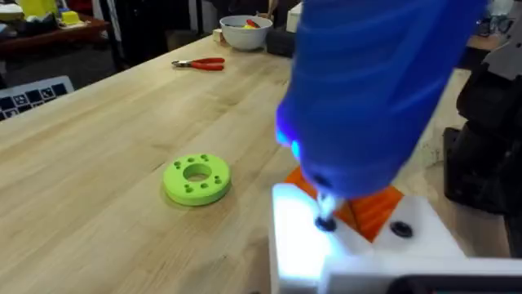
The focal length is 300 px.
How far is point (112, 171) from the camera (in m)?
0.42
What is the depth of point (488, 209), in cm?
38.9
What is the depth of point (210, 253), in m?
0.32
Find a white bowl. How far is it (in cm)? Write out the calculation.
Pixel: (245, 31)
Endpoints: (222, 32), (267, 32)
Apparent size = 267 - 222 = 45 px
Physical size: about 12.7 cm
Depth = focal length * physical size / apparent size = 300 * 12.7 / 45 = 84.7 cm
